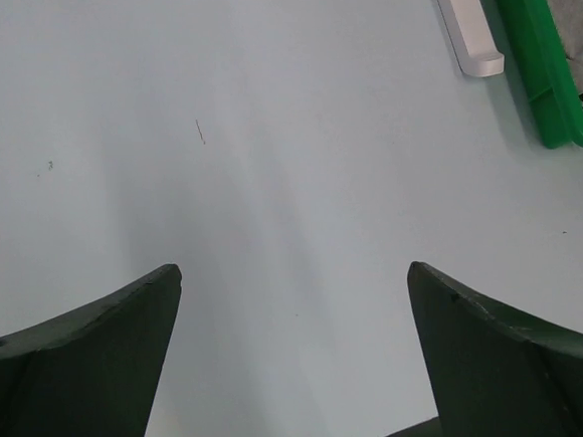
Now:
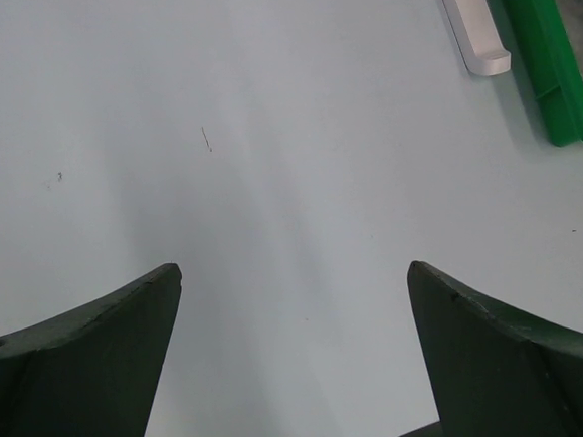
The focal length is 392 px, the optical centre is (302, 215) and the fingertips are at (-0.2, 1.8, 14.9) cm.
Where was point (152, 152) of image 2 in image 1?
[146, 148]
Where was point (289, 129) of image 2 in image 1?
[285, 127]
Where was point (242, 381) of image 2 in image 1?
[234, 381]
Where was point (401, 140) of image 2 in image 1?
[395, 138]
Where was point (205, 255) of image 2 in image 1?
[199, 256]
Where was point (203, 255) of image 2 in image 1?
[197, 256]
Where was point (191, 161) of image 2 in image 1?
[186, 157]
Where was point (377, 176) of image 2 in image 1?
[371, 174]
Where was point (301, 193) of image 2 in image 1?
[296, 192]
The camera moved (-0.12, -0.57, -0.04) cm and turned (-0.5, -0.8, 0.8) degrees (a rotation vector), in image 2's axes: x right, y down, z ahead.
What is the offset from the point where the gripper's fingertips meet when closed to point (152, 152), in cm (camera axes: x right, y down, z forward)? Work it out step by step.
In image 1: (146, 148)
Lens distortion: small
With the camera's turn undone = (146, 148) rotated by (0.5, 0.8, -0.8) degrees = (151, 147)
Disparity in y = 147 - 152 = -5 px, too small to triangulate
Depth by eye ≈ 36.1 cm
Right of the camera = (x - centre x) × depth / focal length = (152 - 302) × 36.1 / 392 = -13.8 cm
Down from the camera = (y - centre y) × depth / focal length = (152 - 215) × 36.1 / 392 = -5.8 cm
From the fingertips = (right, down, depth) - fingertips = (-13.8, -5.8, 36.1) - (-0.2, 1.8, 14.9) = (-13.6, -7.6, 21.2) cm
Between the fingers? no
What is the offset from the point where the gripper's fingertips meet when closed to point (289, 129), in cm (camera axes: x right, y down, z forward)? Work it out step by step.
In image 1: (285, 127)
Lens distortion: small
With the camera's turn undone = (285, 127) rotated by (0.5, 0.8, -0.8) degrees = (289, 124)
Disparity in y = 124 - 129 = -5 px, too small to triangulate
Depth by eye ≈ 37.2 cm
Right of the camera = (x - centre x) × depth / focal length = (289 - 302) × 37.2 / 392 = -1.2 cm
Down from the camera = (y - centre y) × depth / focal length = (129 - 215) × 37.2 / 392 = -8.2 cm
From the fingertips = (right, down, depth) - fingertips = (-1.2, -8.2, 37.2) - (-0.2, 1.8, 14.9) = (-1.0, -10.0, 22.3) cm
Between the fingers? no
